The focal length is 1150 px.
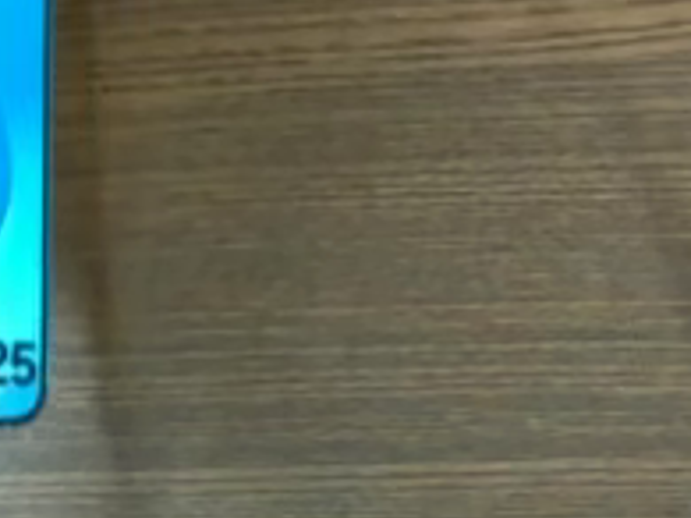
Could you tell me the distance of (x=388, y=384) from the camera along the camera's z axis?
0.246 m

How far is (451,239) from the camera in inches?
9.66

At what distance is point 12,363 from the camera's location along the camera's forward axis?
0.219 meters

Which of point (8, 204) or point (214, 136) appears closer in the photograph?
point (8, 204)

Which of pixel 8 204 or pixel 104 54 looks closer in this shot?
pixel 8 204

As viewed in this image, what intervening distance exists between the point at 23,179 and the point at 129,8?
2.08 inches

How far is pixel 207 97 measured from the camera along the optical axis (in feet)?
0.831

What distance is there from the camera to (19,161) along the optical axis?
0.737 ft

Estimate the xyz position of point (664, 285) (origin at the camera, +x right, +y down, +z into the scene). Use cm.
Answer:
(6.7, 0.6, 23.9)

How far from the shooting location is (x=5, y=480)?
0.838ft

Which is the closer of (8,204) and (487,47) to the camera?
(8,204)

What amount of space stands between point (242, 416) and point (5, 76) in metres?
0.085

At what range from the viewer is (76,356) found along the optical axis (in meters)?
0.255

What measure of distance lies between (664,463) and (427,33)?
0.341ft

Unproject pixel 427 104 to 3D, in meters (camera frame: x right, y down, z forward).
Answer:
(0.018, -0.033, 0.247)

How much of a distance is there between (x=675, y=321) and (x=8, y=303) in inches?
5.29

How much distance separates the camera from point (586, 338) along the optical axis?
0.791 ft

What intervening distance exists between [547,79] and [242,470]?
10.6 cm

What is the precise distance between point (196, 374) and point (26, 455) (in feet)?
0.140

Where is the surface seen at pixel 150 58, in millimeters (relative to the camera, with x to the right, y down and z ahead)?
(-42, -43, 255)

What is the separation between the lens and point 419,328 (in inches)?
9.66
